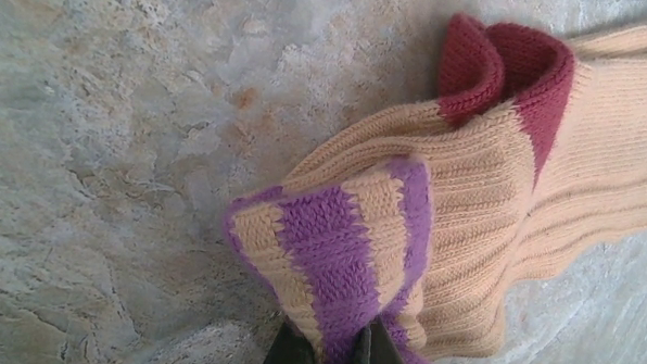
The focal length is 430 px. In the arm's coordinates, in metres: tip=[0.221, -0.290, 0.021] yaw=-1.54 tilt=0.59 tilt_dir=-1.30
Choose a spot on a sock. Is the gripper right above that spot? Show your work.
Sock: at (510, 176)
Where the gripper would land: (296, 291)
Error right in the image: about 0.044 m
Error up in the image: about 0.029 m
Image right, in the arm's axes = (cos(yaw), sin(yaw)) = (cos(-1.54), sin(-1.54)) = (0.031, -1.000)
Image up, in the arm's axes = (-sin(yaw), cos(yaw)) = (1.000, 0.031)
Move = error right * image right + error up * image up = 0.044 * (0.031, -1.000) + 0.029 * (1.000, 0.031) = (0.030, -0.043) m
New position = tip + move = (0.221, -0.290) + (0.030, -0.043) = (0.251, -0.333) m
Length of the move = sqrt(0.030^2 + (-0.043)^2) = 0.052 m
Lined up (within 0.02 m)? 0.052 >= 0.02, so no
